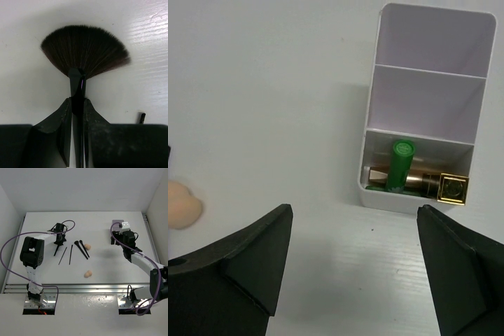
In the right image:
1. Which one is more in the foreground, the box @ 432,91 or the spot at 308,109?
Of the box @ 432,91 and the spot at 308,109, nearest the camera position is the box @ 432,91.
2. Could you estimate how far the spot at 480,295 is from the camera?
The spot at 480,295 is at a depth of 7.2 cm.
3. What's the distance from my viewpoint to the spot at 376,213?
The distance from the camera to the spot at 376,213 is 29.8 cm.
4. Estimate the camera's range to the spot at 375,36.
Relative to the camera, the spot at 375,36 sits at a depth of 38.2 cm.
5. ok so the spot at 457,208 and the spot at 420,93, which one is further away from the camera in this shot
Checking the spot at 457,208 against the spot at 420,93, the farther from the camera turns out to be the spot at 457,208.
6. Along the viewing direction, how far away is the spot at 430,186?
In camera coordinates, the spot at 430,186 has a depth of 26.1 cm.
